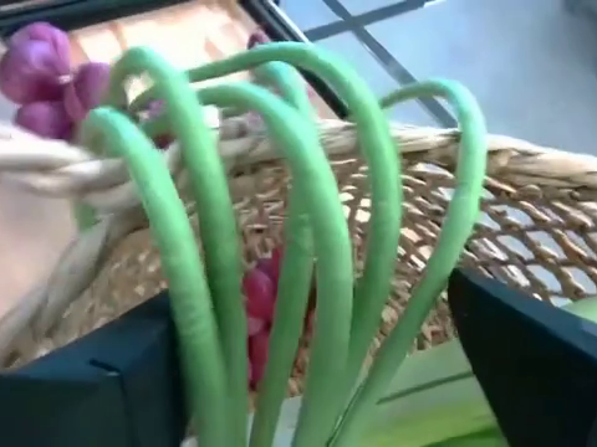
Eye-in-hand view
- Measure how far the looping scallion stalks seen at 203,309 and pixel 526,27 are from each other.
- Roughly 296.7 centimetres
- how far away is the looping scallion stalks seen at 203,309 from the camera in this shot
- Roughly 7.4 centimetres
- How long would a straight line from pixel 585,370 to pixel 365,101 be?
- Roughly 7.2 centimetres
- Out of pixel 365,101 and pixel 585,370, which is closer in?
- Pixel 585,370
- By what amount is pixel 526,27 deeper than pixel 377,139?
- Roughly 230.4 centimetres
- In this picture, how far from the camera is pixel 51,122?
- Roughly 30.5 centimetres
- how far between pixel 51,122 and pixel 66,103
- Roughly 1.8 centimetres
